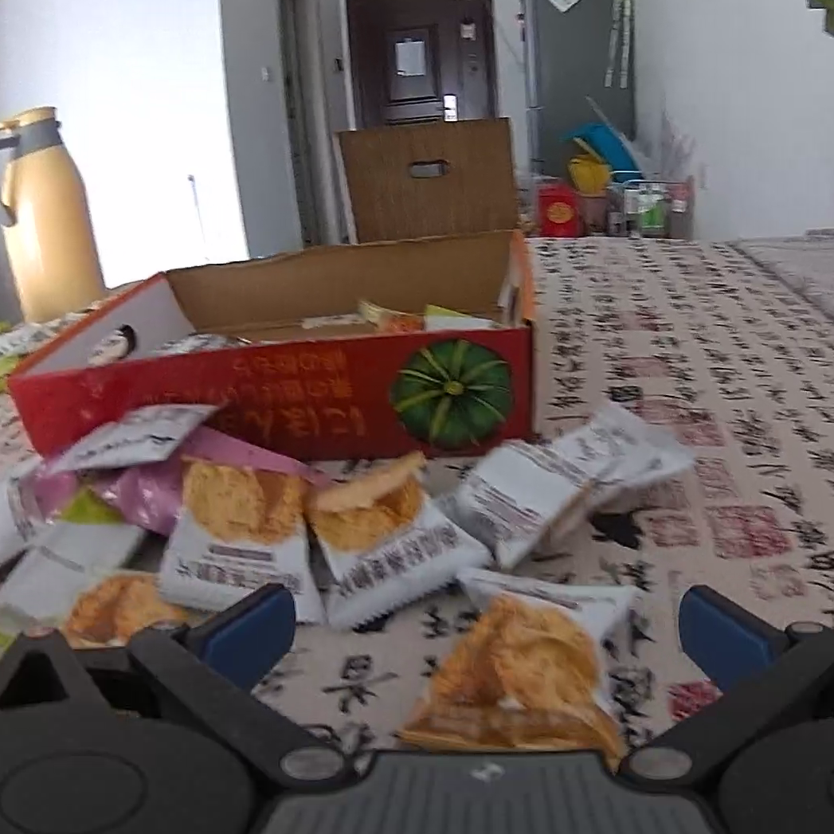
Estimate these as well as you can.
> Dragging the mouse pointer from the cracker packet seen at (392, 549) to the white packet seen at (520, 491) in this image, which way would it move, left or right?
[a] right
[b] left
[a]
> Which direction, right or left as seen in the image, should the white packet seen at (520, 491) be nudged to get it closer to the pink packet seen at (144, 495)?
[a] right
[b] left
[b]
